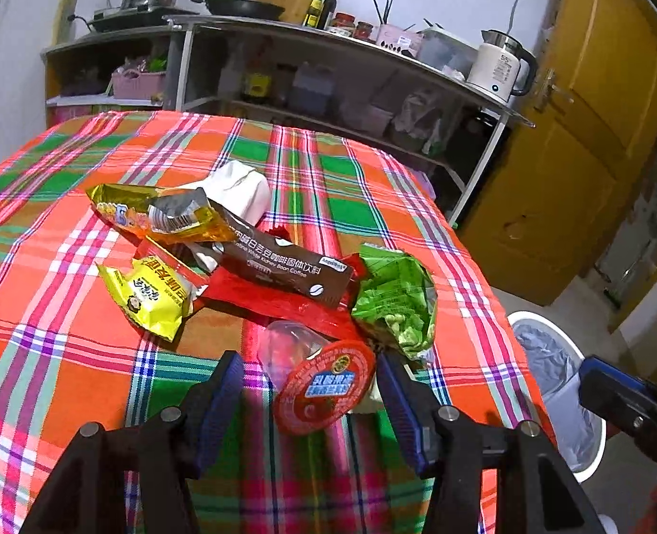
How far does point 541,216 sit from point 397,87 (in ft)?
2.671

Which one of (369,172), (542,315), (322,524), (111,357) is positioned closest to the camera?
(322,524)

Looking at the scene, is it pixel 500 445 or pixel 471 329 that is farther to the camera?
pixel 471 329

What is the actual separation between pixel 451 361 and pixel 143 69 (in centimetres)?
109.1

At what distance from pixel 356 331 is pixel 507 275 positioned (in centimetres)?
136.1

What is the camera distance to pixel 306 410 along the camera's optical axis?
104mm

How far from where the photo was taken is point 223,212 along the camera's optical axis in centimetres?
14.8

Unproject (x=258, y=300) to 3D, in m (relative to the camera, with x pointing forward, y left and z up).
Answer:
(0.155, 0.038, -0.018)

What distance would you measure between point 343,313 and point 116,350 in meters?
0.122

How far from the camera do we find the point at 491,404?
6.17 inches

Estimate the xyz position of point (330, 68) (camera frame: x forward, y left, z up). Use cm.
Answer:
(93.4, -1.9, 75.6)

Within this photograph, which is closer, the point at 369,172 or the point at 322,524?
the point at 322,524

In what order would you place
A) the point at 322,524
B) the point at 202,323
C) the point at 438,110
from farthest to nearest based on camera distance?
the point at 438,110 → the point at 202,323 → the point at 322,524

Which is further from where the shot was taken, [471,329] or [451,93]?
[451,93]

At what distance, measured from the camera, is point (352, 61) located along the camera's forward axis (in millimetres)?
963

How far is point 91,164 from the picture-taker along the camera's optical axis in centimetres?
22.1

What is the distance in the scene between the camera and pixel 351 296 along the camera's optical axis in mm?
162

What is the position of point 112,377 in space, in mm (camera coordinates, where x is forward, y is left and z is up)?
(102, 100, -51)

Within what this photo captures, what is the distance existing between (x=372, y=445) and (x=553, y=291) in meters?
1.670

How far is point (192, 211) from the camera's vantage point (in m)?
0.135

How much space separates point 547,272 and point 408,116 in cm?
101.8

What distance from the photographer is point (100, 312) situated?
0.121 meters

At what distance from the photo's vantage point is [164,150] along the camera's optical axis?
0.268 metres
